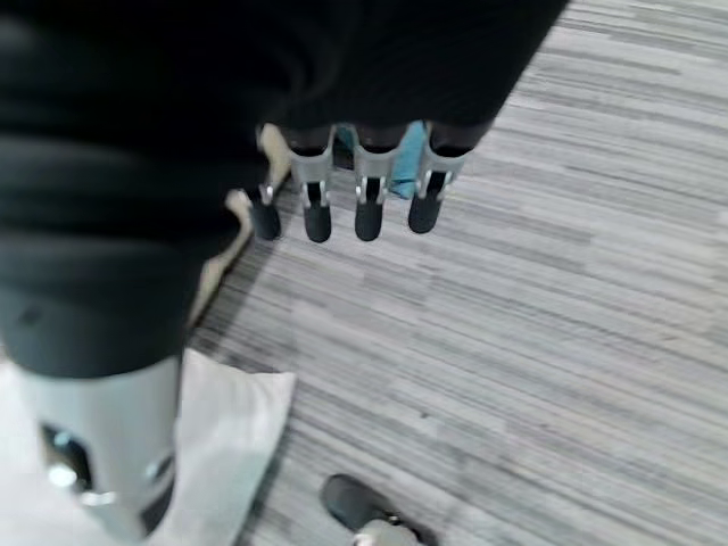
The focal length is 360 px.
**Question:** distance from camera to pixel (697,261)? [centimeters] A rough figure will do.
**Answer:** approx. 59 centimeters

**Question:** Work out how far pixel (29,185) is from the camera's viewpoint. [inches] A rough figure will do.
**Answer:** approx. 2 inches

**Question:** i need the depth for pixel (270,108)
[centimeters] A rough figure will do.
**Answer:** approx. 6 centimeters

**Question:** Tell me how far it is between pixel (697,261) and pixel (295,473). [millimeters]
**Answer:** approx. 737 millimeters

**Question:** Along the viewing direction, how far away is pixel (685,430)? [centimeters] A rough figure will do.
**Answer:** approx. 50 centimeters

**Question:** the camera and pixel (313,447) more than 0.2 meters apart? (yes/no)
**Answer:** yes

